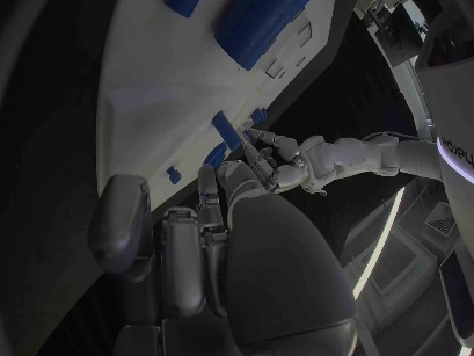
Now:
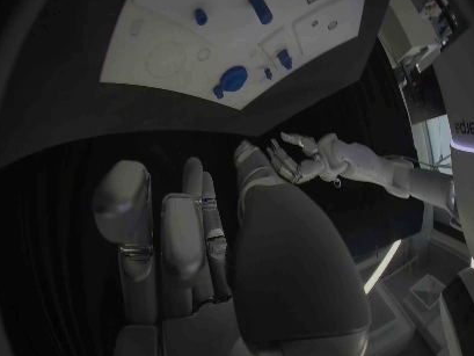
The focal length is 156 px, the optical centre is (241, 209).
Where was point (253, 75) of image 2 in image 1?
hidden
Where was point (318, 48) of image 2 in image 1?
[287, 81]
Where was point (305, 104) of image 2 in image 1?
[284, 110]
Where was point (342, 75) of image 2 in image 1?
[315, 72]
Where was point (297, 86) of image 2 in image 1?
[273, 110]
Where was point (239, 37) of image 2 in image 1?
[208, 141]
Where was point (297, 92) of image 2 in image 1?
[274, 112]
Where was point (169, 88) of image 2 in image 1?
[160, 206]
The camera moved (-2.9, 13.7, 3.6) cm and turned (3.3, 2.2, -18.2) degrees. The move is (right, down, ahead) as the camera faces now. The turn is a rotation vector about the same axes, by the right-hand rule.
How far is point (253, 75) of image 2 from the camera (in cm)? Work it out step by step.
Match in image 1: hidden, so can't triangulate
Depth by eye ~ 30.8 cm
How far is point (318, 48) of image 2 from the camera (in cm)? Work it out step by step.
Match in image 1: (287, 81)
Lens distortion: too large to triangulate
Depth by eye ~ 26.2 cm
